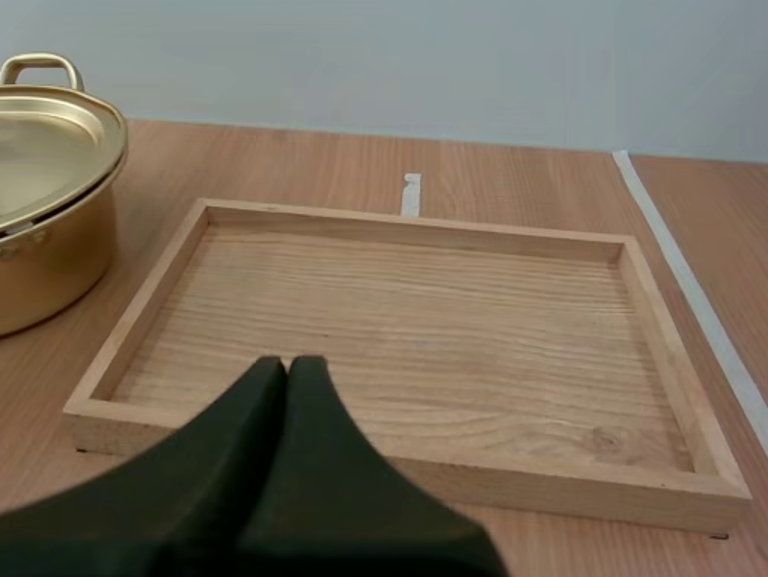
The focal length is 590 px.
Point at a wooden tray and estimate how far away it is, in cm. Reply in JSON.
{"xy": [396, 326], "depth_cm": 29.3}
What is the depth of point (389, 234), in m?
0.344
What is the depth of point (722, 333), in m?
0.303
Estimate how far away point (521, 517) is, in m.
0.221
